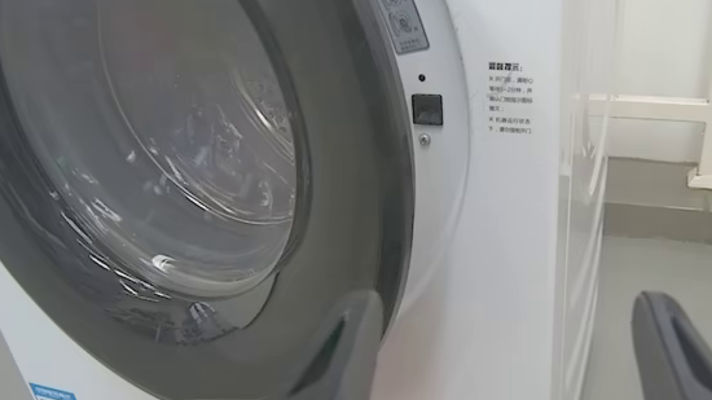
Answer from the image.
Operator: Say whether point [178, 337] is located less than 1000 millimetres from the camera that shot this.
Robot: Yes.
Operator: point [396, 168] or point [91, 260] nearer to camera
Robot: Point [396, 168].
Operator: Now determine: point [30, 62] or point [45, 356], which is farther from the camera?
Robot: Point [45, 356].
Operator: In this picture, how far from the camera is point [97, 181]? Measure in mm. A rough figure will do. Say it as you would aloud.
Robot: Six hundred thirty-two millimetres.
